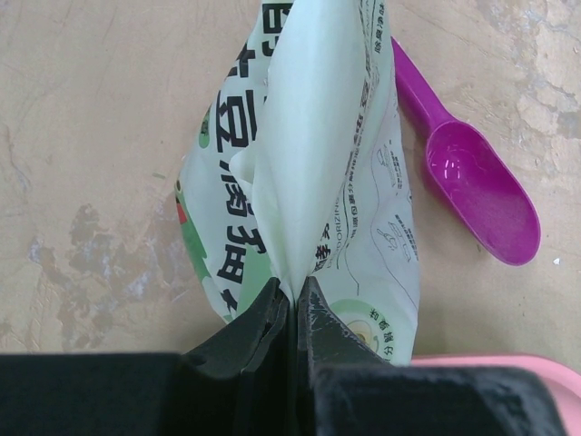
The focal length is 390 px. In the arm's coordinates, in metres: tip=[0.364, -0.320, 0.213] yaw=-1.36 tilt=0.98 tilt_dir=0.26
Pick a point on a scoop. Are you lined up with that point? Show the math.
Scoop: pixel (469, 177)
Going straight down, the gripper lands at: (321, 282)
Offset right in the picture ≈ 0.125 m
Offset up in the picture ≈ 0.087 m
Picture right, in the arm's axes = (cos(yaw), sin(yaw)) = (cos(-1.36), sin(-1.36)) = (0.209, -0.978)
Picture up, in the arm's axes = (-sin(yaw), cos(yaw)) = (0.978, 0.209)
Move = offset right × picture right + offset up × picture up = 0.125 × (0.209, -0.978) + 0.087 × (0.978, 0.209) = (0.111, -0.104) m
Target = tip + move = (0.364, -0.320) + (0.111, -0.104) = (0.475, -0.424) m
Distance to move = √(0.111² + (-0.104)²) = 0.152 m
Lined up (within 0.02 m)? 0.152 ≥ 0.02, so no
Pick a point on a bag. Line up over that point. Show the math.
Bag: pixel (295, 194)
Going straight down, the gripper lands at: (321, 282)
Offset right in the picture ≈ 0.003 m
Offset up in the picture ≈ 0.029 m
Picture right, in the arm's axes = (cos(yaw), sin(yaw)) = (cos(-1.36), sin(-1.36)) = (0.209, -0.978)
Picture up, in the arm's axes = (-sin(yaw), cos(yaw)) = (0.978, 0.209)
Move = offset right × picture right + offset up × picture up = 0.003 × (0.209, -0.978) + 0.029 × (0.978, 0.209) = (0.029, 0.003) m
Target = tip + move = (0.364, -0.320) + (0.029, 0.003) = (0.393, -0.317) m
Distance to move = √(0.029² + 0.003²) = 0.029 m
Lined up to begin with (within 0.02 m)? 0.029 ≥ 0.02, so no
